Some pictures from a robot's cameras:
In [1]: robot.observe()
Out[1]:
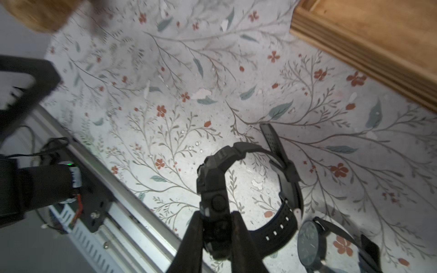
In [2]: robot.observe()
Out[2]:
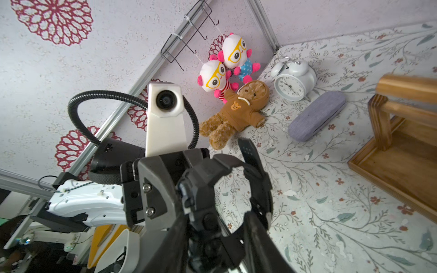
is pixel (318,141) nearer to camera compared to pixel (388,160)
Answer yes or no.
no

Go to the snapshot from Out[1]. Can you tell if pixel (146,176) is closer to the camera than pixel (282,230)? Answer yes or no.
no

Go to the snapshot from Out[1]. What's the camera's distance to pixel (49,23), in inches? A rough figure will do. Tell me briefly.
Depth: 9 inches.

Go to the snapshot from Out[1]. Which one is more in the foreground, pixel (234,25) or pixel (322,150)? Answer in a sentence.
Pixel (322,150) is the nearer one.

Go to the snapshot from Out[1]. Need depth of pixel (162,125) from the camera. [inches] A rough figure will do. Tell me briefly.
Depth: 9 inches.

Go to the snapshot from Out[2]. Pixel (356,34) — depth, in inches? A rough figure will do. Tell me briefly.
19 inches, roughly.

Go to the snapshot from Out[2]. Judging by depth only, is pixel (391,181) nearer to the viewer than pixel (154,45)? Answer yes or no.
yes

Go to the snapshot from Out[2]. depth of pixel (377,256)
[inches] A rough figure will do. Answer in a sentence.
It's 10 inches away.

